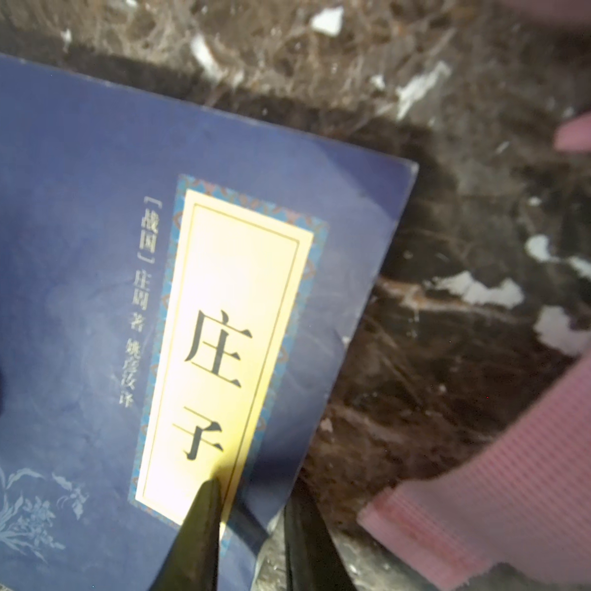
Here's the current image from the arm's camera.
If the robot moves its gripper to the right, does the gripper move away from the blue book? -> yep
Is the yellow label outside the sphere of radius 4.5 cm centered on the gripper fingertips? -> yep
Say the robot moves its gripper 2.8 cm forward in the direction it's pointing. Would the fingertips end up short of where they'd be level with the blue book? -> nope
